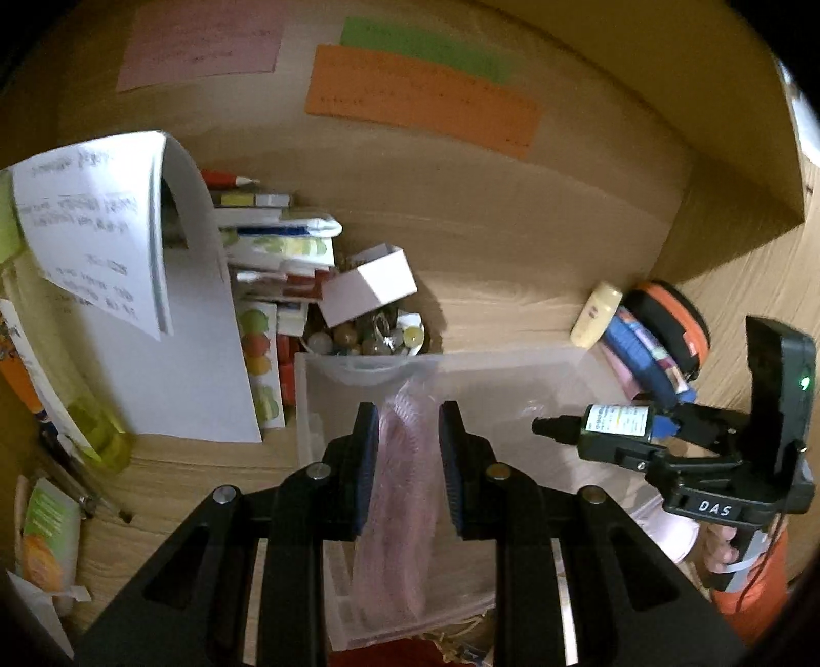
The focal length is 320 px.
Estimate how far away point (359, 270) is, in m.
0.21
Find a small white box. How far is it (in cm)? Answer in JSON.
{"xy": [369, 287], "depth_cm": 22.2}
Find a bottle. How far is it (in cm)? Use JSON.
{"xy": [605, 426], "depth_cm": 16.5}
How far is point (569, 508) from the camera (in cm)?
6.4
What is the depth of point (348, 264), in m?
0.22
